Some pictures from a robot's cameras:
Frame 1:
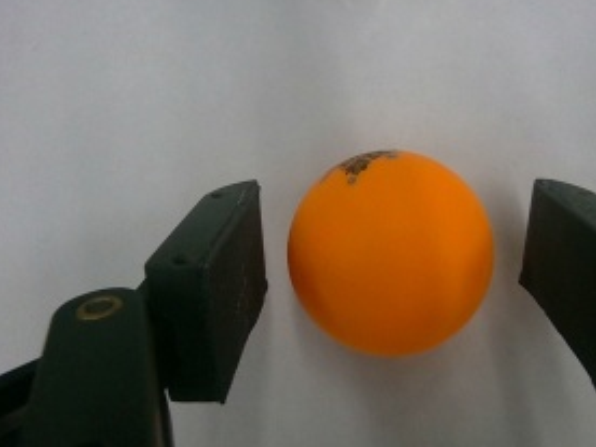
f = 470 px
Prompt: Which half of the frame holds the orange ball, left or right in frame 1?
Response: right

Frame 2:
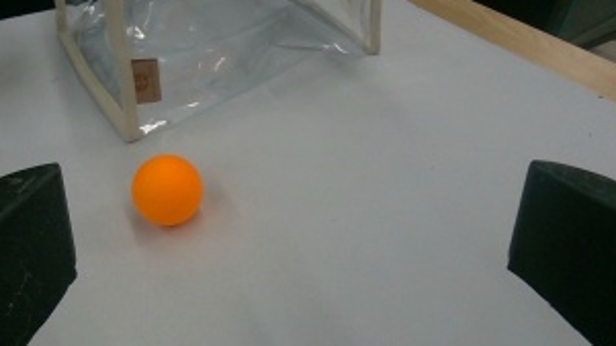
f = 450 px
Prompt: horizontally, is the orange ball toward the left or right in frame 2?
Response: left

